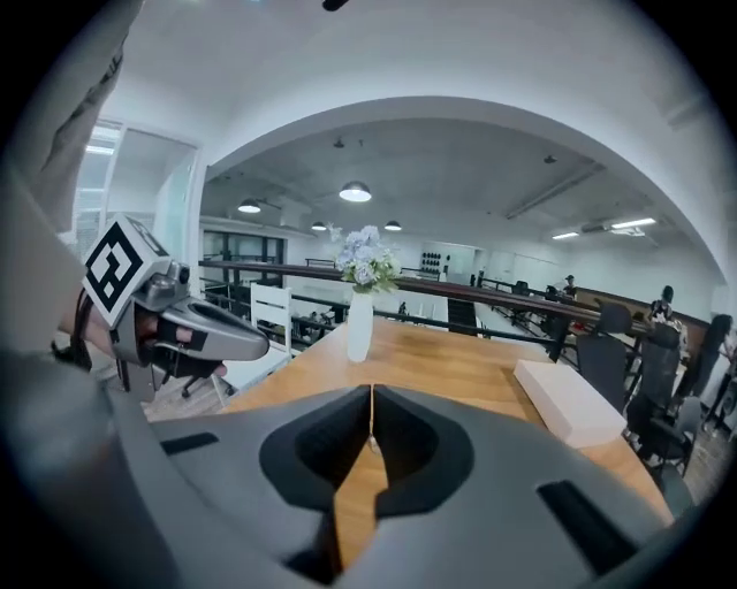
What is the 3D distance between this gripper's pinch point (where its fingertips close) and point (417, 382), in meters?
0.39

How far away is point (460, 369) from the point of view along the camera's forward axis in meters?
0.50

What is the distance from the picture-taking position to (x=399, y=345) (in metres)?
0.64

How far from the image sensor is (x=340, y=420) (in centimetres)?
7.4

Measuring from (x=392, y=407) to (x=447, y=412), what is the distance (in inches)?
1.31

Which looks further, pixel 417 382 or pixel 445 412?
pixel 417 382

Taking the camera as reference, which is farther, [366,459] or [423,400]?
[366,459]

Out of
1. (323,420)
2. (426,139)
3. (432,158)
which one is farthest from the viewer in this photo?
(432,158)

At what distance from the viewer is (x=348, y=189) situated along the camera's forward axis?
2434 millimetres

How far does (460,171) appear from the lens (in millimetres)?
3197

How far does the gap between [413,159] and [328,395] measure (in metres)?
4.37

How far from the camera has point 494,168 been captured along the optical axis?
2.70m

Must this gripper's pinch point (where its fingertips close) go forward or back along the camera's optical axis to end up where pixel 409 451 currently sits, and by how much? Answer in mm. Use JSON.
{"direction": "back", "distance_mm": 39}

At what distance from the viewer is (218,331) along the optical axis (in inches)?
4.65

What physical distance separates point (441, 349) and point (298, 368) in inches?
20.10

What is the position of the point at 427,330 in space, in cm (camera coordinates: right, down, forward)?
(27.3, 15.7, 80.9)

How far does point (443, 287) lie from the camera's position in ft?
2.94

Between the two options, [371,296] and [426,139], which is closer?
[371,296]

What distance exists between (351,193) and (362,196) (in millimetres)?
175

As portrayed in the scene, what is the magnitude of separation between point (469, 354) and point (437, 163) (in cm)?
417.2

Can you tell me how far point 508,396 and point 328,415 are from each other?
1.803ft

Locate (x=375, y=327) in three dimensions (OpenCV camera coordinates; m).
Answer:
(0.022, 0.134, 0.791)

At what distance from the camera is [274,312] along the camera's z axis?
1021 mm

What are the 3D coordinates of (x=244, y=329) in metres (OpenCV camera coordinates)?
(-0.125, 0.031, 0.148)

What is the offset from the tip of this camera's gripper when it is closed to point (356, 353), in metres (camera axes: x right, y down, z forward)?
(-0.036, 0.110, 0.389)

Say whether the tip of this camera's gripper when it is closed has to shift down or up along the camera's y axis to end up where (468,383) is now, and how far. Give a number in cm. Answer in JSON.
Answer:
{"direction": "down", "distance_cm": 19.3}

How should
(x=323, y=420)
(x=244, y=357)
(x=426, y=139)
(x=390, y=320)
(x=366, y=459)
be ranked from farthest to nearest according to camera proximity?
(x=426, y=139)
(x=390, y=320)
(x=366, y=459)
(x=244, y=357)
(x=323, y=420)
